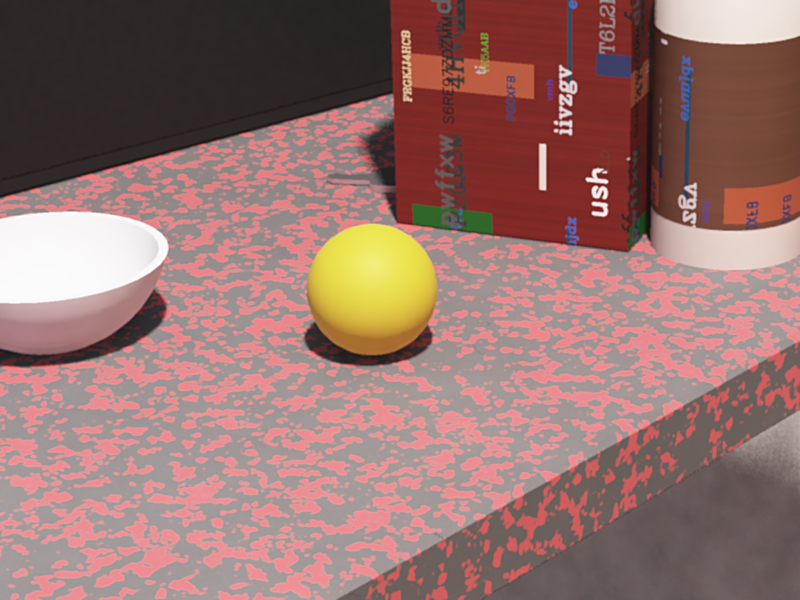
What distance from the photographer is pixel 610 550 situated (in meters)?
1.612

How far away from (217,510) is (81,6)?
30.4 centimetres

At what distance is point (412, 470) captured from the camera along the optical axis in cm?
64.8

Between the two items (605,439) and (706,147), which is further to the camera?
(706,147)

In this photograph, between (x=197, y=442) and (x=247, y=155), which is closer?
(x=197, y=442)

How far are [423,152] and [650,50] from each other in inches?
3.64

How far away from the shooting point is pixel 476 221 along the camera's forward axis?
0.824 metres

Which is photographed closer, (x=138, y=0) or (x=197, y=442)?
(x=197, y=442)

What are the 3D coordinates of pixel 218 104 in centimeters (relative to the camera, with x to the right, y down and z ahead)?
(-7.6, -8.2, 92.8)

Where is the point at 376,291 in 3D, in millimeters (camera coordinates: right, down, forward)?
(-7, -3, 700)

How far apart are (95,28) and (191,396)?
0.750ft

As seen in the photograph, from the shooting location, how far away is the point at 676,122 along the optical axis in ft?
2.544

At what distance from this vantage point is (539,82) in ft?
2.602

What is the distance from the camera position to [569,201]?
80.6 cm

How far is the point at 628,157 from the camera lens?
79.0cm

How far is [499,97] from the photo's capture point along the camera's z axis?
2.630 ft

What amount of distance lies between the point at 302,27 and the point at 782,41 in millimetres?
255
